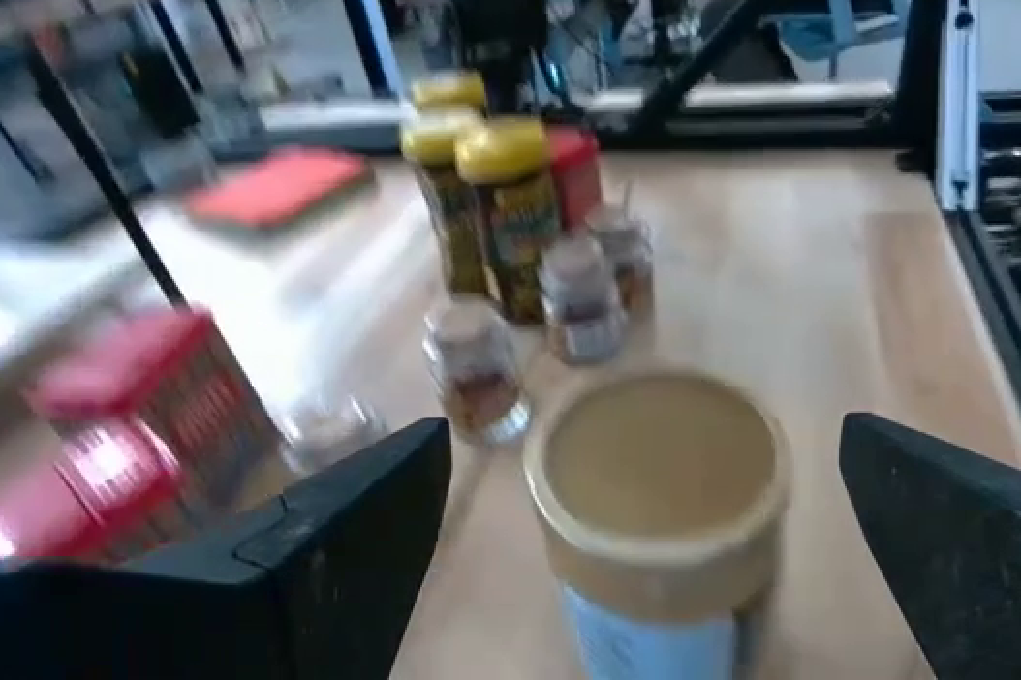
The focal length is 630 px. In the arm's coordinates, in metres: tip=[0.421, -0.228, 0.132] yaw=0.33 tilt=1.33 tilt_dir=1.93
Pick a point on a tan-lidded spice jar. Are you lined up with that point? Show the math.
Tan-lidded spice jar: at (659, 475)
Where the gripper would land, going straight down: (647, 534)
Error right in the image ~ 0.004 m
Error up in the image ~ 0.015 m
Image right, in the arm's axes = (cos(yaw), sin(yaw)) = (cos(0.33), sin(0.33)) = (0.946, 0.324)
Image up, in the arm's axes = (-sin(yaw), cos(yaw)) = (-0.324, 0.946)
Move = error right * image right + error up * image up = 0.004 * (0.946, 0.324) + 0.015 * (-0.324, 0.946) = (-0.001, 0.015) m
Goal = tip + move = (0.421, -0.228) + (-0.001, 0.015) = (0.420, -0.213) m
Distance to move = sqrt((-0.001)**2 + 0.015**2) = 0.015 m
Lined up (within 0.02 m)? 0.015 < 0.02, so yes
